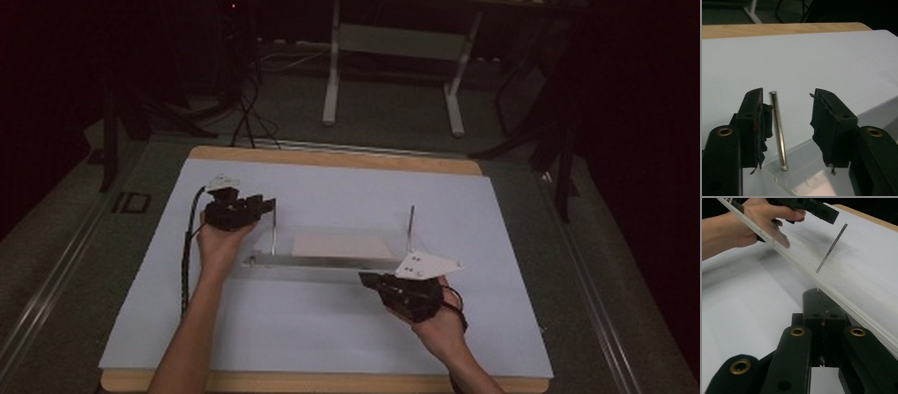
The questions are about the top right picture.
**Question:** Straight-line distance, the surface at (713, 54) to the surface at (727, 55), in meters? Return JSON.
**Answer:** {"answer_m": 0.02}

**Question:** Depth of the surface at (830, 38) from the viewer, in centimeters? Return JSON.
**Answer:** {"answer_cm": 39}

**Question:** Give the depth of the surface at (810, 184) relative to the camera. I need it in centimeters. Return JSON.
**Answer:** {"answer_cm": 16}

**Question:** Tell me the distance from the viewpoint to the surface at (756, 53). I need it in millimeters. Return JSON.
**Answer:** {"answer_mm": 259}

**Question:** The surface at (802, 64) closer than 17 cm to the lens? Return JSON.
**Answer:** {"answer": false}

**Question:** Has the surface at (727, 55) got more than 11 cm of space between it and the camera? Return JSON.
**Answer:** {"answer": true}

